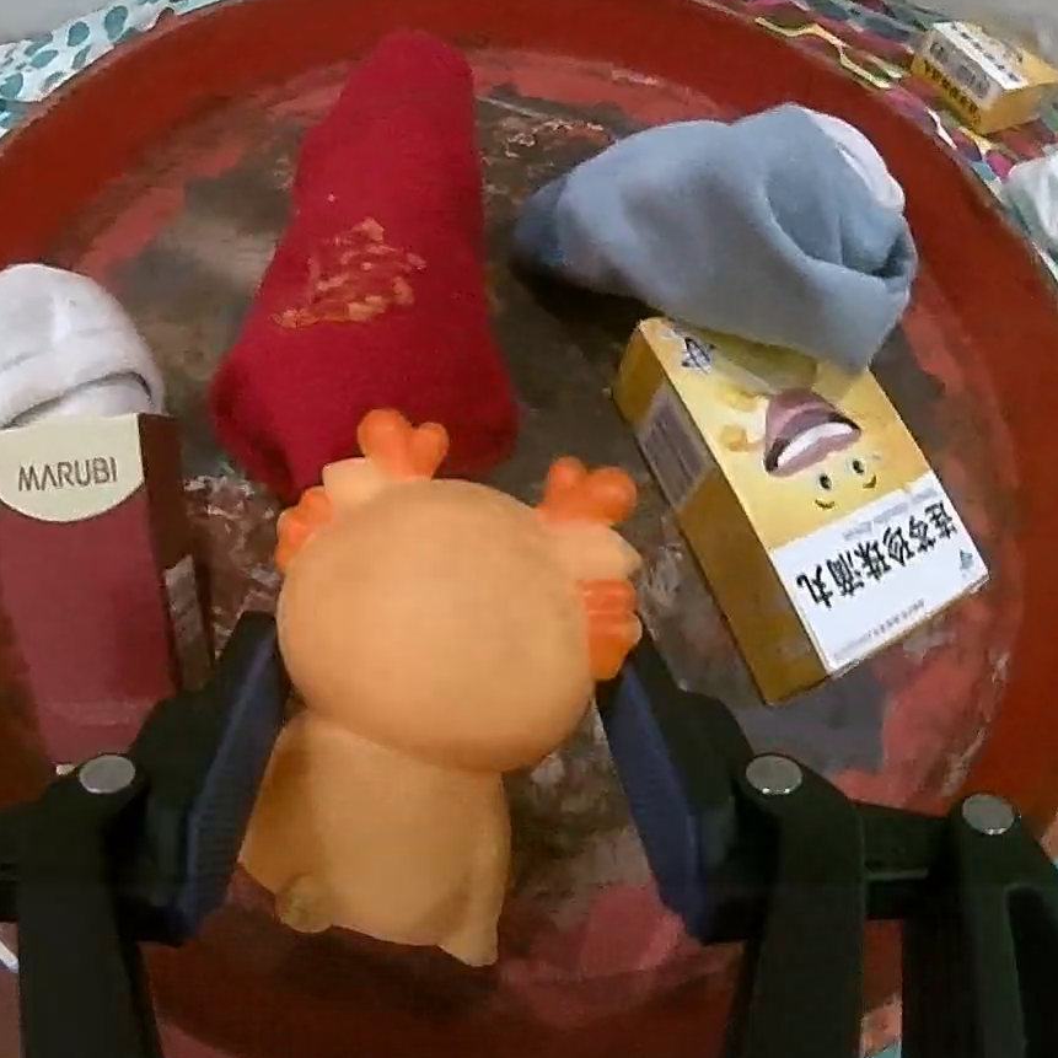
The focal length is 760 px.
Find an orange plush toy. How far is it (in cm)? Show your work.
Location: (454, 622)
Edges: (282, 657), (580, 717)
Apparent size = √((580 - 282)² + (717 - 657)²) = 304 px
Physical size ≈ 4.3 cm
Depth = focal length · physical size / apparent size = 760 · 4.3 / 304 = 10.8 cm
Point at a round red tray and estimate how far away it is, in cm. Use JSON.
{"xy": [146, 178], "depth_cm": 22.1}
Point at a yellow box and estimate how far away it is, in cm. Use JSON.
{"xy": [816, 517], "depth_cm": 13.5}
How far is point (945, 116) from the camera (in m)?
0.264
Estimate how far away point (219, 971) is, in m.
0.108
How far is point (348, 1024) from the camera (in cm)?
10.4
